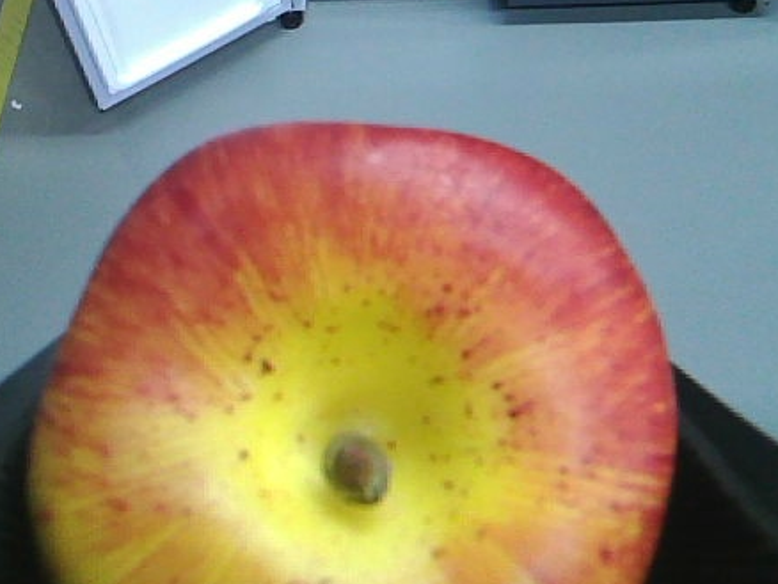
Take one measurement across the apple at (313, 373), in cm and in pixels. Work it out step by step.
True span ≈ 6.2 cm
Endpoints: (52, 373), (670, 373)
Span in pixels = 670 - 52 = 618 px
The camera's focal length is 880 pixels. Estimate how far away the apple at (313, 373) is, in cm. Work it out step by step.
Distance from the camera = focal length * true span / span in pixels = 880 * 6.2 / 618 = 8.8 cm
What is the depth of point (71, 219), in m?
1.371
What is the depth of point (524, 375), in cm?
8.6
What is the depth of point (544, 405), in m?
0.085
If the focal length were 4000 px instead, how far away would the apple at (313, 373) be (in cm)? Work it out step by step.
Distance from the camera = focal length * true span / span in pixels = 4000 * 6.2 / 618 = 40.1 cm
